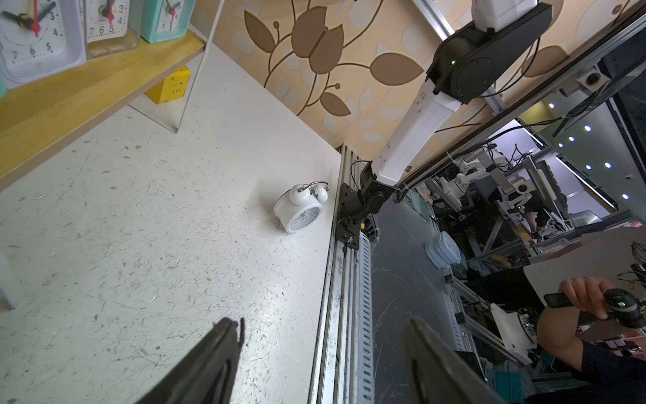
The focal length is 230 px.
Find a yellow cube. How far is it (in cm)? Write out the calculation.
Location: (169, 90)
Edge pixels: (154, 101), (189, 76)
Span in the image = √((189 − 154)² + (101 − 76)²) = 43 px
Physical span ≈ 7.5 cm
Depth = focal length × physical span ÷ span in the image = 230 × 7.5 ÷ 43 = 40.1 cm
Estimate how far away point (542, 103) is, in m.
0.670
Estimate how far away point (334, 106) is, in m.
0.751
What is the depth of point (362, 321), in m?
0.442
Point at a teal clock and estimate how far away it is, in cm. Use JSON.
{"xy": [164, 14], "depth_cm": 22.8}
